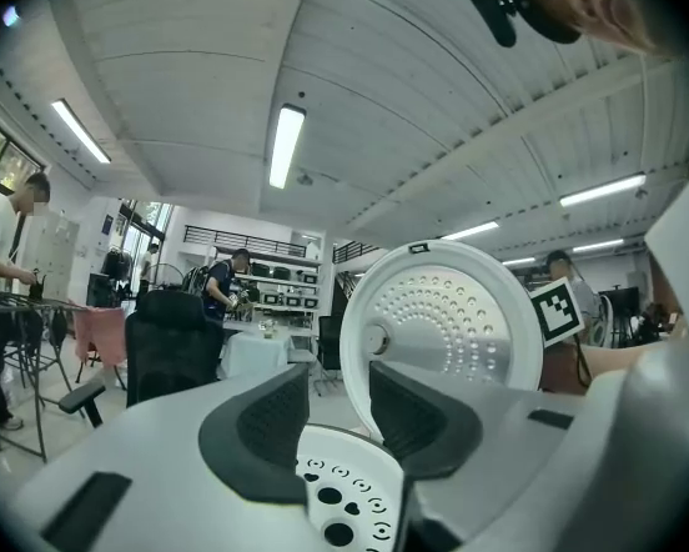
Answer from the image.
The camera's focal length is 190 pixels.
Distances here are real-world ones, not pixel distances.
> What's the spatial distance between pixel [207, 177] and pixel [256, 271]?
The distance is about 1.63 metres.
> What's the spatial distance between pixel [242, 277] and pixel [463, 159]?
The distance is about 3.27 metres.
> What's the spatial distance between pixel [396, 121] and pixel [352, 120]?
The distance is about 0.41 metres.
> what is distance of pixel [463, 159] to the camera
1.60 metres from the camera.
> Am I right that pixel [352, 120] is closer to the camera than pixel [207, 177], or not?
yes
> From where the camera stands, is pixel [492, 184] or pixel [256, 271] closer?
Pixel [492, 184] is closest.
